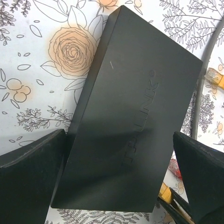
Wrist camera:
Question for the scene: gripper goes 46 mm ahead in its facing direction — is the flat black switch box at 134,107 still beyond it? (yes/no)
no
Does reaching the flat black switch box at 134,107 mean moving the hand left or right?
right
